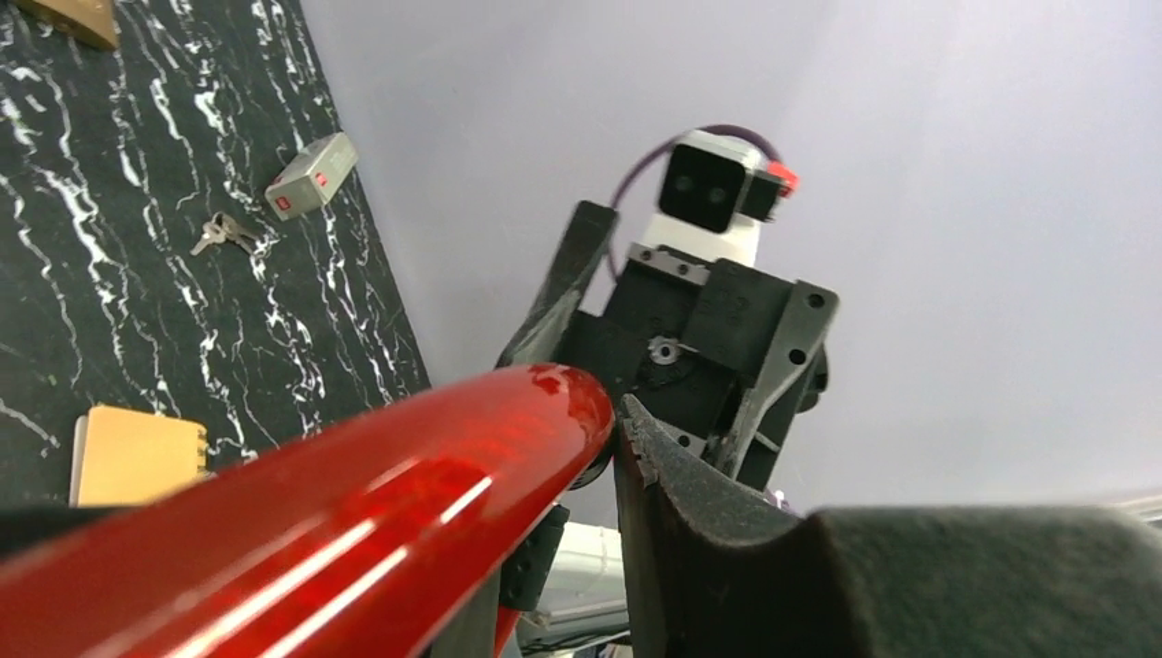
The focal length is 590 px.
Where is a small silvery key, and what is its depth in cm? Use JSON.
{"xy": [221, 235], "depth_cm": 50.6}
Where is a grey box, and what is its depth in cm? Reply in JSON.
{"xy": [313, 177], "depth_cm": 57.4}
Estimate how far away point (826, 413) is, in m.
0.739
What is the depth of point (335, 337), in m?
0.621
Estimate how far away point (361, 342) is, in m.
0.668
